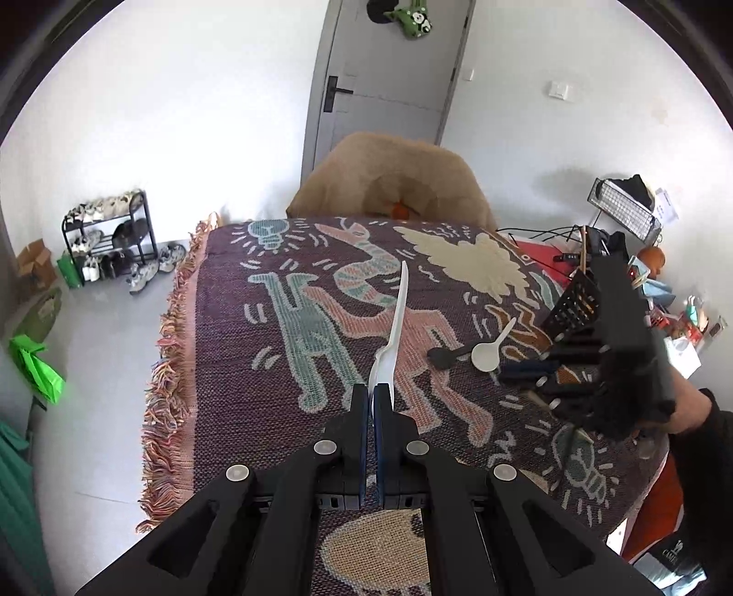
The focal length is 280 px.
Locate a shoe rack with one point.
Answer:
(109,229)

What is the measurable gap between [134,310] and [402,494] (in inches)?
66.50

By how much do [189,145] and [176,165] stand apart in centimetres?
14.8

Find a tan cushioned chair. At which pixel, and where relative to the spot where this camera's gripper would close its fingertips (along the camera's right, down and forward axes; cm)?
[398, 179], offset (8.2, -42.2, 58.6)

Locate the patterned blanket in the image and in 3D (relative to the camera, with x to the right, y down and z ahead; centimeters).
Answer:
(284, 330), at (-9.6, 1.3, 31.3)

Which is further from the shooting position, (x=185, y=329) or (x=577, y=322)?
(x=577, y=322)

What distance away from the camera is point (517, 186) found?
1104mm

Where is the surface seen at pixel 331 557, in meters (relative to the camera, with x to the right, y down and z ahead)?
(-0.029, 0.184, 0.159)

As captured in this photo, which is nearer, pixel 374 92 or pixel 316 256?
pixel 316 256

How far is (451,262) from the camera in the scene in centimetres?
50.3

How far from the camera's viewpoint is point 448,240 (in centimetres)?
57.0

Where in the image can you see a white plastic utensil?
(394, 327)

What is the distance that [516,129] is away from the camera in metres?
1.01

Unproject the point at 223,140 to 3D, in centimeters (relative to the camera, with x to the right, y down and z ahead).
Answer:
(-82.8, -102.0, 121.3)

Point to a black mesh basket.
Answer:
(574, 303)

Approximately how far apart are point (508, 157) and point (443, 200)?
77.1 centimetres

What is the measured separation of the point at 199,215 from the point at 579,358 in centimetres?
193.5

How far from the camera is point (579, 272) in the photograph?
335mm

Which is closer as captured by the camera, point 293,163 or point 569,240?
point 569,240

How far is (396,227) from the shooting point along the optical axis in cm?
56.9

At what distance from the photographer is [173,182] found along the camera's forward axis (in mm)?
1255

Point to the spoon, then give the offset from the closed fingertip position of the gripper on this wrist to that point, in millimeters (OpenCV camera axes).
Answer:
(489, 353), offset (153, 9, 204)

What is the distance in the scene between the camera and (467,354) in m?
0.34
